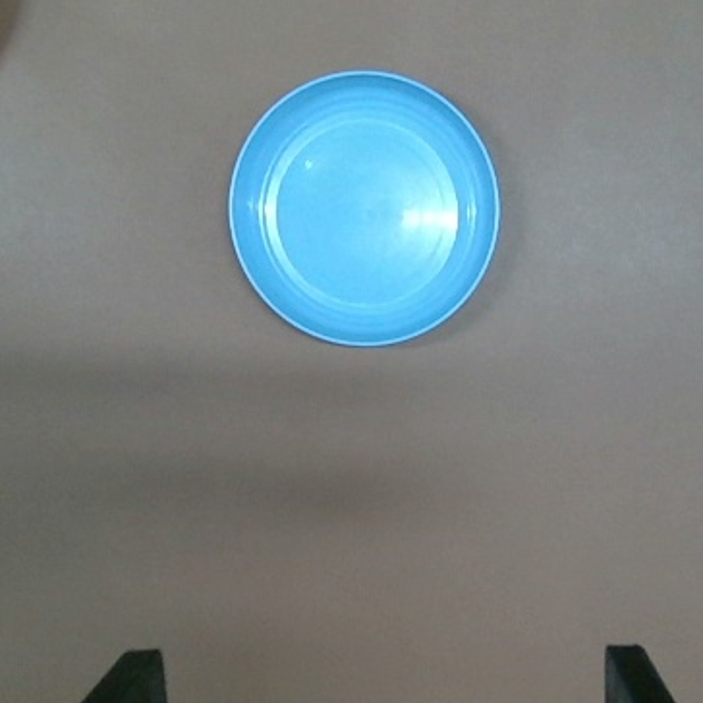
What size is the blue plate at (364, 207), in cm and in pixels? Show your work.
Actual size ~ 19.8 cm
Edge pixels: (365, 72), (365, 346)
Apparent size = 346 - 72 = 274 px
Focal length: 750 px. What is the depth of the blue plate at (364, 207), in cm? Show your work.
Depth = focal length * actual size / apparent size = 750 * 19.8 / 274 = 54.2 cm
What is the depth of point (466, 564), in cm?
60.3
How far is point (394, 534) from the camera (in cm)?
60.1
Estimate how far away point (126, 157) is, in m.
0.570
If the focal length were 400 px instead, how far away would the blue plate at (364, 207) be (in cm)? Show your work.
Depth = focal length * actual size / apparent size = 400 * 19.8 / 274 = 28.9 cm
